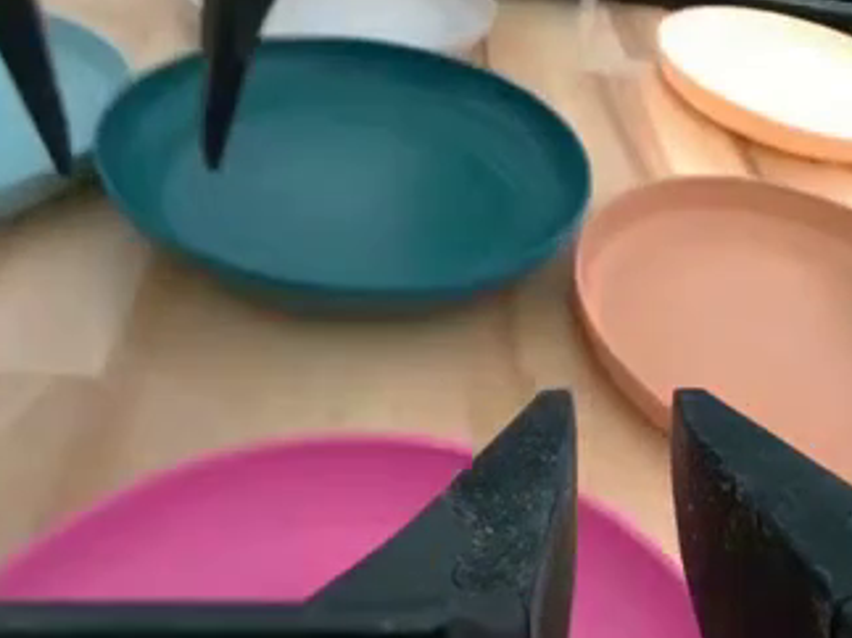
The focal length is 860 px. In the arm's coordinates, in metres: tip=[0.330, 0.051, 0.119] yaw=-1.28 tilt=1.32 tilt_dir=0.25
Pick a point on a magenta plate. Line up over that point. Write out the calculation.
Magenta plate: at (265, 533)
Spot straight below the gripper: below the picture
Gap right in the picture ≈ -0.068 m
Gap up in the picture ≈ 0.073 m
Picture right, in the arm's axes = (cos(yaw), sin(yaw)) = (cos(-1.28), sin(-1.28)) = (0.287, -0.958)
Picture up, in the arm's axes = (-sin(yaw), cos(yaw)) = (0.958, 0.287)
Move = gap right * picture right + gap up * picture up = -0.068 * (0.287, -0.958) + 0.073 * (0.958, 0.287) = (0.050, 0.086) m
New position = tip + move = (0.330, 0.051) + (0.050, 0.086) = (0.380, 0.137) m
Length of the move = sqrt(0.050^2 + 0.086^2) = 0.099 m
Lined up before moving (within 0.02 m)? 0.099 >= 0.02, so no
